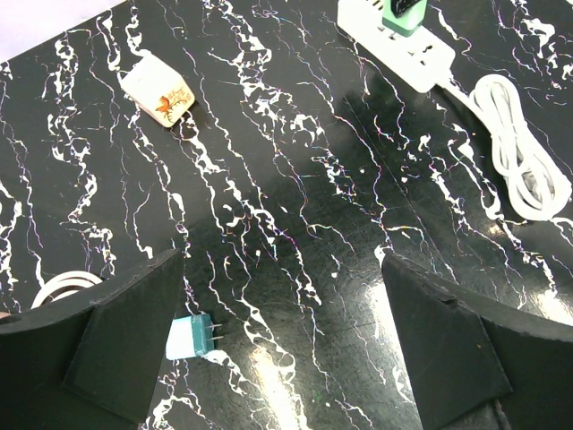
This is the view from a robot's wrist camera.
Should someone who says the cream cube adapter at 158,90 appears right of the gripper in the wrist camera view be corrected? Answer in JSON.
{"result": "yes"}

Which would a vertical shutter slit moving right-to-left across the frame expose last, the strip at 407,54 or the cream cube adapter at 158,90? Answer in JSON.
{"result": "the cream cube adapter"}

Should someone push the plug at 400,16 rightward, as the camera sees it, to bring it within the gripper's reach? Answer in JSON.
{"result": "no"}

Suppose you trimmed away the right half of the picture. Would most of the strip at 407,54 remain? Answer in JSON.
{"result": "no"}

